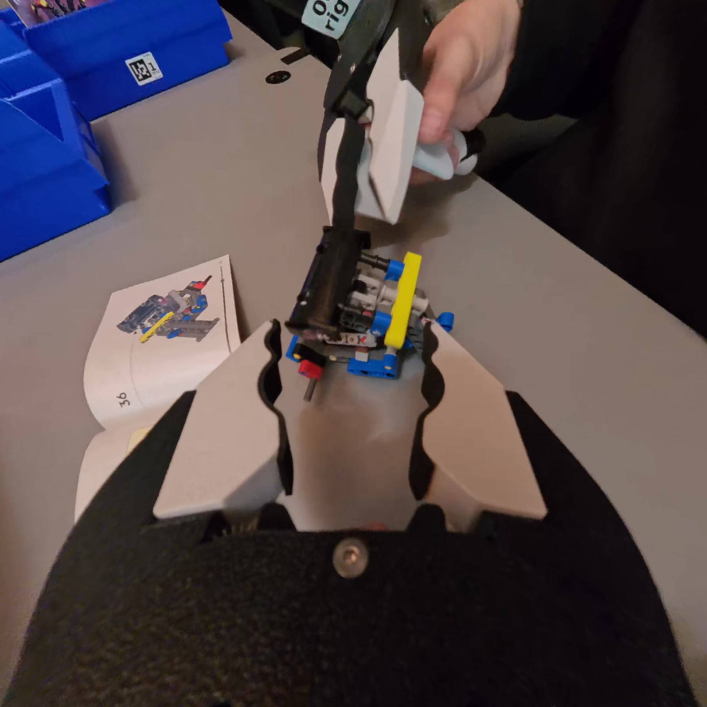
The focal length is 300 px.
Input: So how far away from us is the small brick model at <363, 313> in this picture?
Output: Around 0.141 meters.
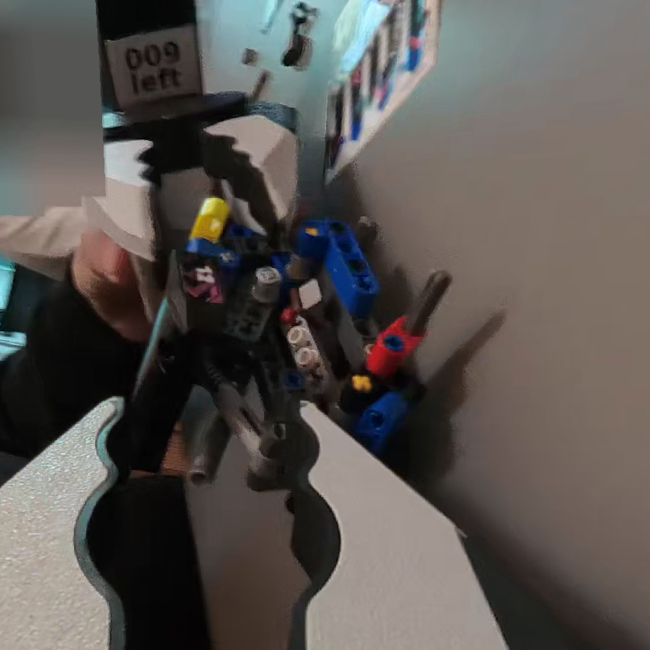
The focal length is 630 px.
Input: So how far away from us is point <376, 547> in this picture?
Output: Around 0.088 meters.
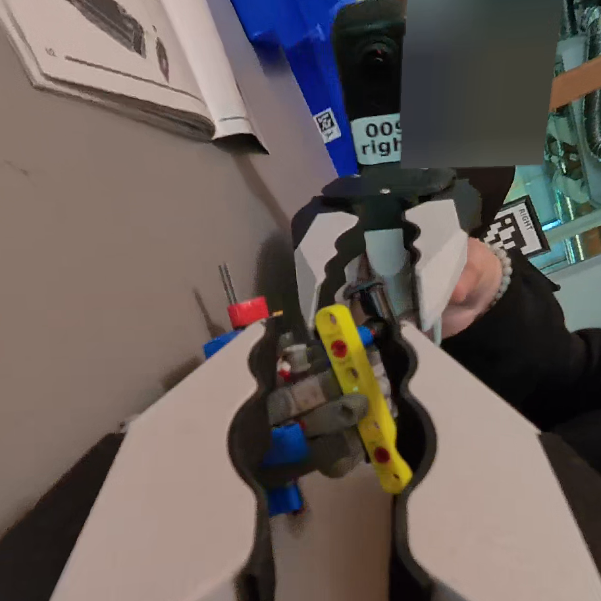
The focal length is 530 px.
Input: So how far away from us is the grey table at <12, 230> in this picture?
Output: Around 0.136 meters.
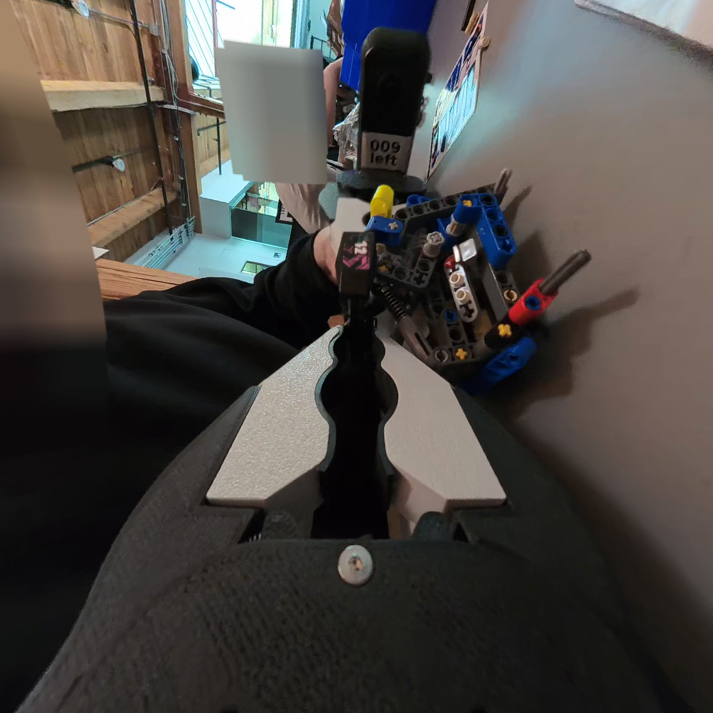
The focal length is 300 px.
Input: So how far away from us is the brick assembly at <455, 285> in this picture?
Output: Around 0.120 meters.
